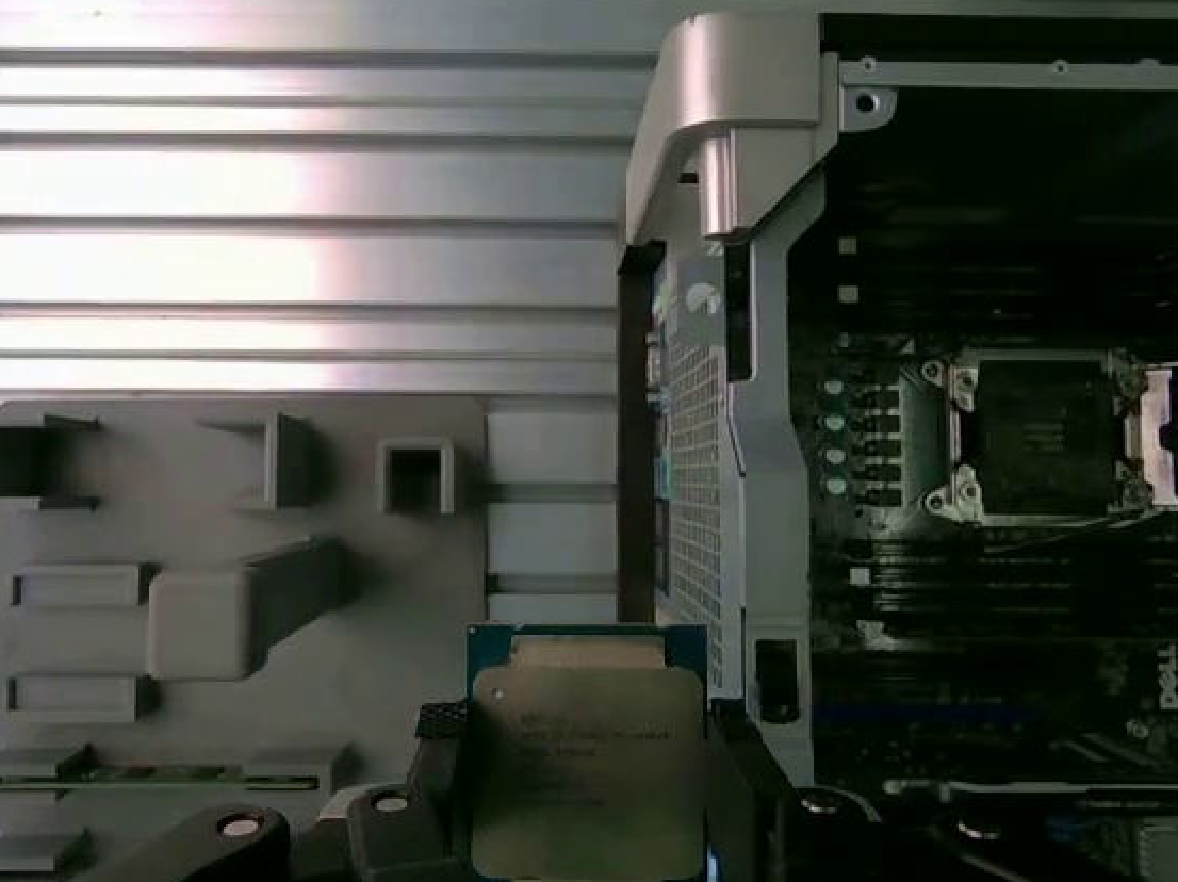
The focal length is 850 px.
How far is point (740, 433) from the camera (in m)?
0.216
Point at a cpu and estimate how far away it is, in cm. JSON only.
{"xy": [584, 761], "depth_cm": 15.2}
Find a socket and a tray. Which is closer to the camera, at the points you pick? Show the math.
Socket: at (1044, 431), depth ≈ 35.3 cm
Tray: at (220, 614), depth ≈ 22.6 cm
Comparison: 22.6 < 35.3
Closer to the camera: tray
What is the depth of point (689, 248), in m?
0.301
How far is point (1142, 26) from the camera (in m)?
0.214
